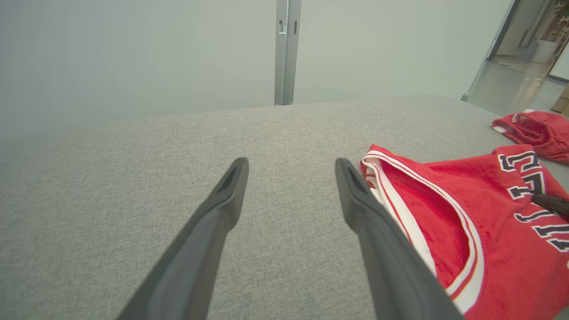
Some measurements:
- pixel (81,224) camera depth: 19 cm
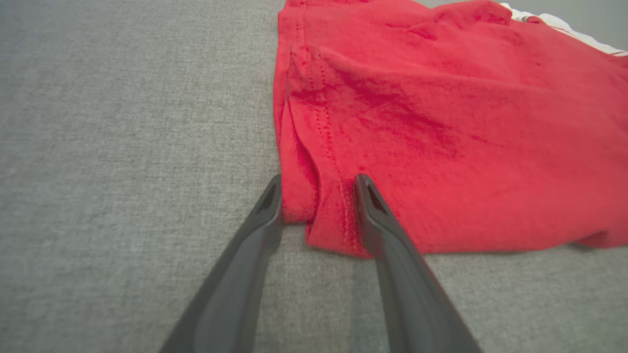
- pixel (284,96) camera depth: 12 cm
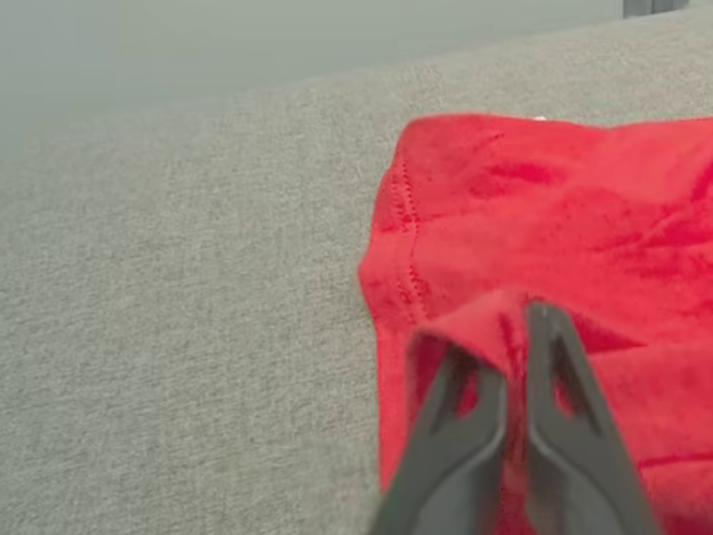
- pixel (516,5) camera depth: 66 cm
